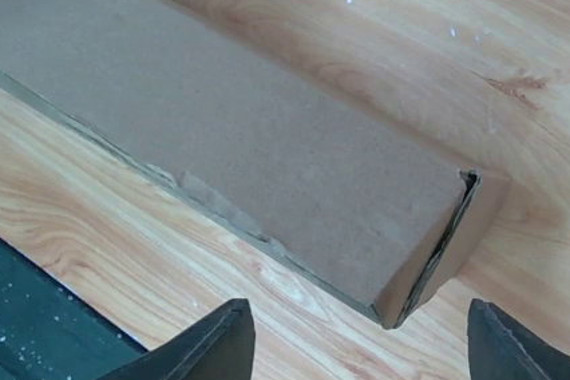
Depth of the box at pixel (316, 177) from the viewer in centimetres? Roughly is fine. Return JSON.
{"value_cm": 14}
